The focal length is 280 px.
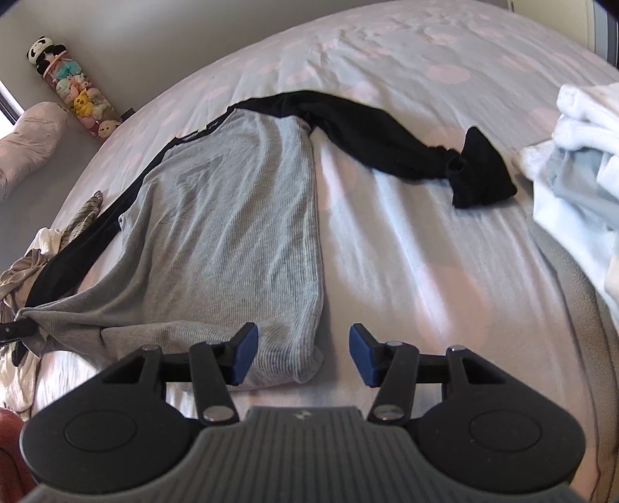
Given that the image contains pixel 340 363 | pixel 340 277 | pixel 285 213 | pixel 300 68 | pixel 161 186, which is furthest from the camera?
pixel 300 68

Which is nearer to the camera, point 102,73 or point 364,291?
point 364,291

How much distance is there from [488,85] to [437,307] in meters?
0.35

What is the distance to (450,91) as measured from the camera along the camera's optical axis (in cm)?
31.5

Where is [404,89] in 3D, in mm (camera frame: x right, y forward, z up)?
(145, 350, 246)

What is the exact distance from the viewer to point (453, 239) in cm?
21.3

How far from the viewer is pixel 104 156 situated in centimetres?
85.7

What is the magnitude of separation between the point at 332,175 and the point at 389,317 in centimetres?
16.9

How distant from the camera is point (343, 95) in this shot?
390 millimetres

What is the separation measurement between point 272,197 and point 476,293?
0.23m

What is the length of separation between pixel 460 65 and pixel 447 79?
0.07 metres

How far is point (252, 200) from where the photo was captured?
0.33m

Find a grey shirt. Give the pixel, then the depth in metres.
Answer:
(232, 216), 0.323 metres

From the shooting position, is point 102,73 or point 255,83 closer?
point 255,83

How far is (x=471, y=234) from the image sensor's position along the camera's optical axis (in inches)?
8.23

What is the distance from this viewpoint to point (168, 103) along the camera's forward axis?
0.82 meters

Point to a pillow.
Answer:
[26, 143]

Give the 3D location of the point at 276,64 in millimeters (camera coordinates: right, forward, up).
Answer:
(-69, 606, 489)

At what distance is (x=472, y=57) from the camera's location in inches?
13.74
